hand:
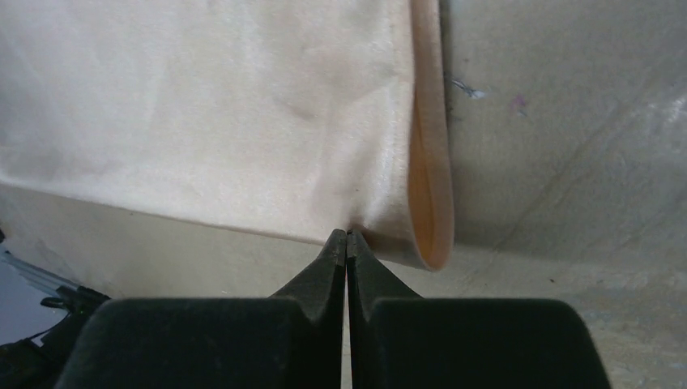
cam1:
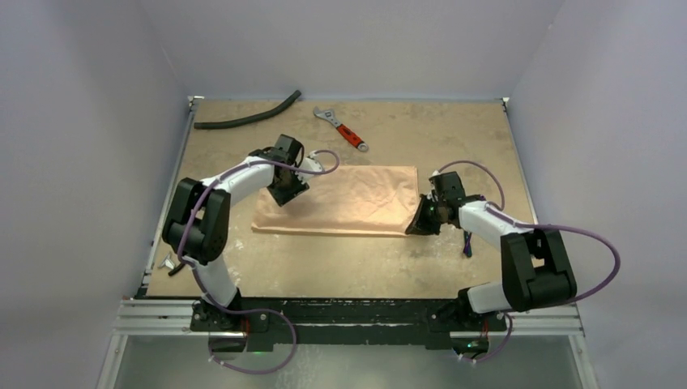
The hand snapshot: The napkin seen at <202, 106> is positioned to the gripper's left.
